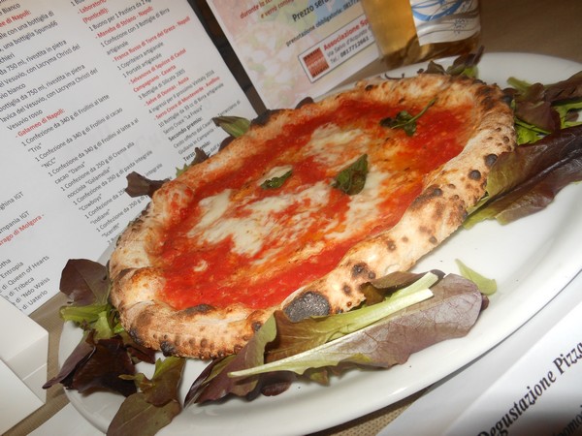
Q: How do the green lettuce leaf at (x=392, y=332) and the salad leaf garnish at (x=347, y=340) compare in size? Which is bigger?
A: The salad leaf garnish
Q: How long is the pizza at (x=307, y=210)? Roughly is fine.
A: Around 11 inches
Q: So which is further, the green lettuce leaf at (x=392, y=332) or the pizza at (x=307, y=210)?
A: The pizza
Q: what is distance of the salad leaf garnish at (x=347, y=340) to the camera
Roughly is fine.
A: Around 17 inches
